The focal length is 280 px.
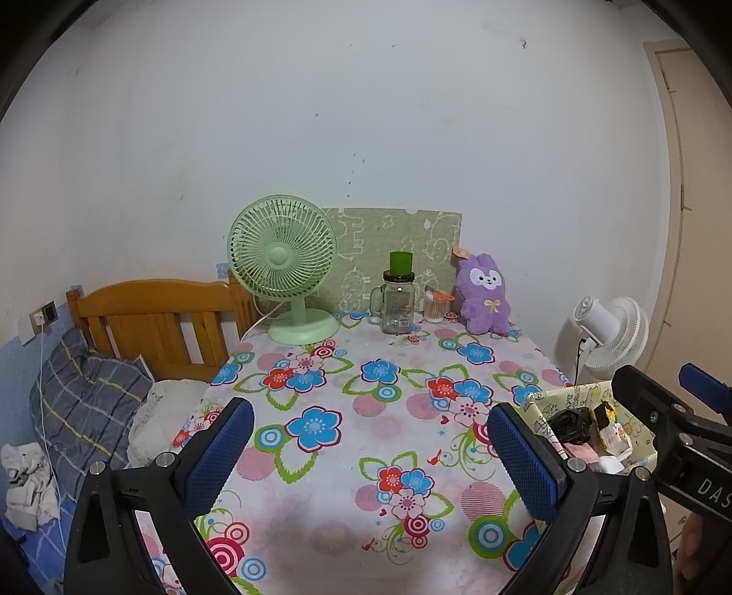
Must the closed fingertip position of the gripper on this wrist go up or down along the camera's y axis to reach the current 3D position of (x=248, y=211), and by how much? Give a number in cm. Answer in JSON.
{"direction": "up", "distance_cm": 23.5}

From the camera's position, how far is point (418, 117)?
1.911 feet

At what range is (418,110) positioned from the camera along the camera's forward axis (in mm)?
574

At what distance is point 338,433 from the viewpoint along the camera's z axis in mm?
381

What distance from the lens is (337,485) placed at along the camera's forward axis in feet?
0.979

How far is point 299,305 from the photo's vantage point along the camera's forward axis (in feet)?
2.143

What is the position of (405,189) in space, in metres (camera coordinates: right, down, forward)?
(0.093, -0.336, 0.665)

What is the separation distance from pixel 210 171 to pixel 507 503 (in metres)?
0.942

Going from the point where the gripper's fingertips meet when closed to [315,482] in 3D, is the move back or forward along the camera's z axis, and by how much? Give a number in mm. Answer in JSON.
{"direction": "forward", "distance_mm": 170}

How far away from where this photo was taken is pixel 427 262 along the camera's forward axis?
747 mm

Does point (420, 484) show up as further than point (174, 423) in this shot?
No

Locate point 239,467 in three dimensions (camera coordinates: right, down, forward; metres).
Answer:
(-0.170, 0.195, 0.307)

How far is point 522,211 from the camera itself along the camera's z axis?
2.254 feet

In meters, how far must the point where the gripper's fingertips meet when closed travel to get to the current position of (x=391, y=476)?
0.243

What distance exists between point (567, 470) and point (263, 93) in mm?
871

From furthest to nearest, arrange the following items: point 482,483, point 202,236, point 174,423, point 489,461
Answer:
point 202,236
point 174,423
point 489,461
point 482,483

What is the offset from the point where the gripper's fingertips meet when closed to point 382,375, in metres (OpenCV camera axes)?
(0.025, 0.068, 0.385)

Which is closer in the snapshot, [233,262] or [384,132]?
[233,262]

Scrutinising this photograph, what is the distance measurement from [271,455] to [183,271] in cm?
66.3

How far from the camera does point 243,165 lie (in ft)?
2.014

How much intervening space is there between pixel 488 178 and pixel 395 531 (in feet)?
2.613

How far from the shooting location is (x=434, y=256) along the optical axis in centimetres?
74.0

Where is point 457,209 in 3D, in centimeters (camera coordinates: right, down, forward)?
(23.7, -29.6, 68.8)

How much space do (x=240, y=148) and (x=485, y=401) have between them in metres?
0.820

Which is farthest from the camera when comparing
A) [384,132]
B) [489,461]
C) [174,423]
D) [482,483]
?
[384,132]

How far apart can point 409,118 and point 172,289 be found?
827 mm
